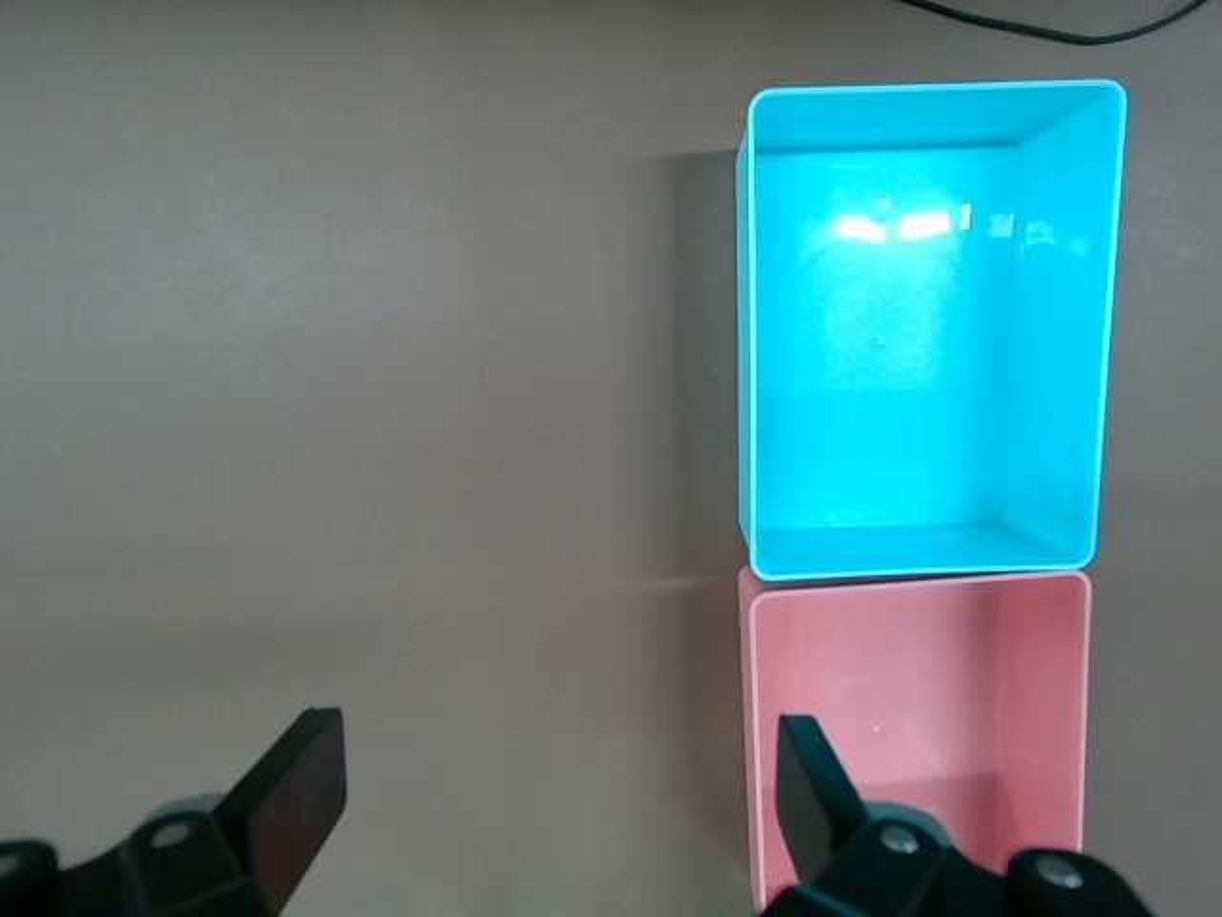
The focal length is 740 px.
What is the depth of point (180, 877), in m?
0.10
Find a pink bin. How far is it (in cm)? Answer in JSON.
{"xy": [944, 686], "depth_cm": 62.5}
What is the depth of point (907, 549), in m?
0.54
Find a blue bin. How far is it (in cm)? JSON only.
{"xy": [927, 228], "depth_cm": 57.1}
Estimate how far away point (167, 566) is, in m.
0.60
